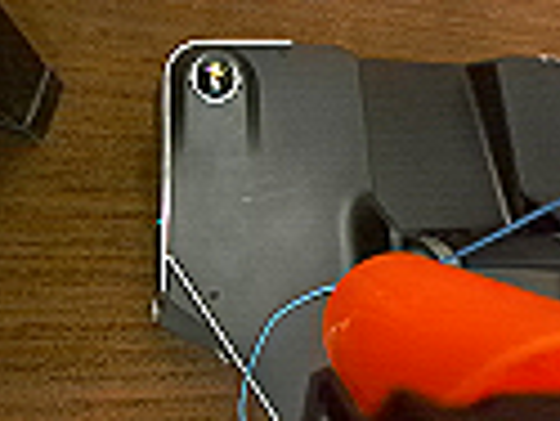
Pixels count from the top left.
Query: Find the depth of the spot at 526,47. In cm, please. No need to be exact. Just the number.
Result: 87
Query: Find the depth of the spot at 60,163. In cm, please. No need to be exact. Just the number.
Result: 67
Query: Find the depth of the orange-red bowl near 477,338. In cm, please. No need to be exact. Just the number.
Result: 11
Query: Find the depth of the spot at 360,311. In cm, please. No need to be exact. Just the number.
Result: 16
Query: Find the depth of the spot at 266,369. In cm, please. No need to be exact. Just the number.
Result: 39
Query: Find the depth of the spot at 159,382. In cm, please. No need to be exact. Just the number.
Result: 67
